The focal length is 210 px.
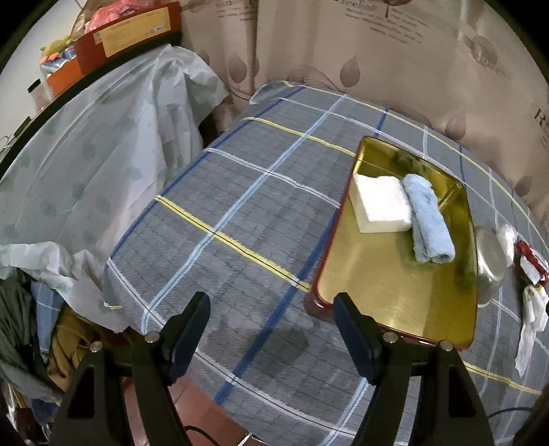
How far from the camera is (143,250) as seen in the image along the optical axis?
21.6 centimetres

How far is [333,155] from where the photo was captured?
0.290 metres

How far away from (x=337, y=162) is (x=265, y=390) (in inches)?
11.63

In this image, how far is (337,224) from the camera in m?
0.174

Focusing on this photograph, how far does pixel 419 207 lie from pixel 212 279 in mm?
240

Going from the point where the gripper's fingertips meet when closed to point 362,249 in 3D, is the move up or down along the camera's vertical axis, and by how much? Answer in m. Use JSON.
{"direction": "up", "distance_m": 0.020}

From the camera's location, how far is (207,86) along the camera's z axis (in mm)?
573

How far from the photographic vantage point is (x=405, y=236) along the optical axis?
220 millimetres

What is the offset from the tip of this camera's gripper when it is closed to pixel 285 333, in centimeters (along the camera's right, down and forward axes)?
(1.4, 5.1, 4.0)

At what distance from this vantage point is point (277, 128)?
0.325 metres

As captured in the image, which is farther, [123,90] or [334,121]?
[123,90]

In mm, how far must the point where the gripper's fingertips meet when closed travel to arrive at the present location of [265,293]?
64

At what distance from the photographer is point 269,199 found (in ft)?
0.814

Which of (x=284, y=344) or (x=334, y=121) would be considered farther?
(x=334, y=121)

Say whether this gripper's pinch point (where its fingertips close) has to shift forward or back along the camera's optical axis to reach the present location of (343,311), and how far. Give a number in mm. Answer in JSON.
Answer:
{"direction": "back", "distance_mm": 33}

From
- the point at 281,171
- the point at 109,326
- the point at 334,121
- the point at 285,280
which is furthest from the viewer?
the point at 109,326

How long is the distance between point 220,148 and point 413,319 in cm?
34.4

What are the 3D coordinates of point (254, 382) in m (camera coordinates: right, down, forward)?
(-0.014, 0.124, 0.147)

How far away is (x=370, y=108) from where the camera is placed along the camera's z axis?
0.374 metres

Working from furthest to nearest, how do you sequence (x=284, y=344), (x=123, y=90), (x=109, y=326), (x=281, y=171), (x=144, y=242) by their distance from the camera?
(x=109, y=326), (x=123, y=90), (x=281, y=171), (x=144, y=242), (x=284, y=344)

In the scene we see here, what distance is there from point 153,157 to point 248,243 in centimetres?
53.4

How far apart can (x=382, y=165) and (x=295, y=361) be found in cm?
28.0

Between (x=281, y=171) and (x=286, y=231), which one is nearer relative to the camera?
(x=286, y=231)

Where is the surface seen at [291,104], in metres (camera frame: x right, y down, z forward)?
(0.042, -0.272, 0.373)

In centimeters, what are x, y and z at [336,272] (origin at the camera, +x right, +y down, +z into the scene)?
(6.5, 3.6, 20.1)

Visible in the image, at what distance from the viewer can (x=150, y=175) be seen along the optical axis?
0.568 m

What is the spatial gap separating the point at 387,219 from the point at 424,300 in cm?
10.2
